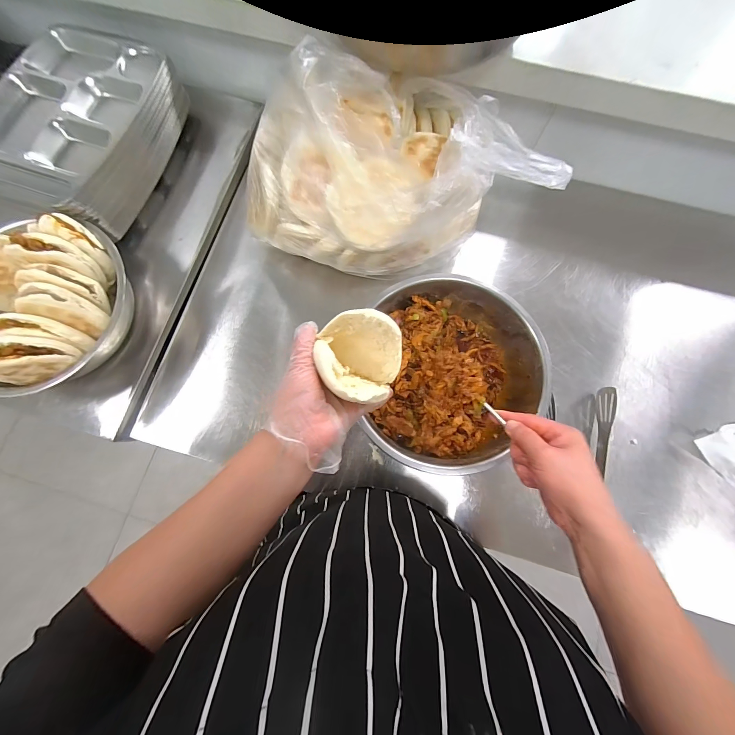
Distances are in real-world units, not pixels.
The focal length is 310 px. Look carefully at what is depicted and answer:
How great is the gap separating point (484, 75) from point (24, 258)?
71.2cm

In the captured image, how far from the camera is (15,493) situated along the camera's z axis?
1271 millimetres

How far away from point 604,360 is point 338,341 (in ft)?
1.579

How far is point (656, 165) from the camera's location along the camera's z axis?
3.029ft

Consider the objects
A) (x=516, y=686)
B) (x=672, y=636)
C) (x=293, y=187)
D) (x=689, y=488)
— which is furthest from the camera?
(x=689, y=488)

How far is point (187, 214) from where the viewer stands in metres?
0.697

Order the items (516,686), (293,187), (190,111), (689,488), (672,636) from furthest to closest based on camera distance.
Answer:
(190,111)
(689,488)
(293,187)
(672,636)
(516,686)

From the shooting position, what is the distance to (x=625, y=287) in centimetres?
57.1

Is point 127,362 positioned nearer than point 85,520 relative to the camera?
Yes

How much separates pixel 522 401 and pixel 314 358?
327 millimetres

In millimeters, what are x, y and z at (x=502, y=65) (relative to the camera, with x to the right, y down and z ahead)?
(197, -439, 457)

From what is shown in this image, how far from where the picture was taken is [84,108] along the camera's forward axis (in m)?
0.526

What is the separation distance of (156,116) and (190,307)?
32.5 cm

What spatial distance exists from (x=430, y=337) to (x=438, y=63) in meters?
0.379

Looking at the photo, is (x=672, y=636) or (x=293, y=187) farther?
(x=293, y=187)

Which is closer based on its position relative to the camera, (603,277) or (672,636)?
(672,636)

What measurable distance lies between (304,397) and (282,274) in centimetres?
39.2

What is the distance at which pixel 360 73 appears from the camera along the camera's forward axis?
0.404m

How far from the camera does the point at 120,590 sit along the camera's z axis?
0.229 meters

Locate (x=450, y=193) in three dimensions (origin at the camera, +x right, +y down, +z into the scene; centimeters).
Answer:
(9.5, -20.0, 36.1)

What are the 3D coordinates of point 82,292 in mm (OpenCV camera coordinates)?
(-421, -111, 464)

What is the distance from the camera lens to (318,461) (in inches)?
10.83

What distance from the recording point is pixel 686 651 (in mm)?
226
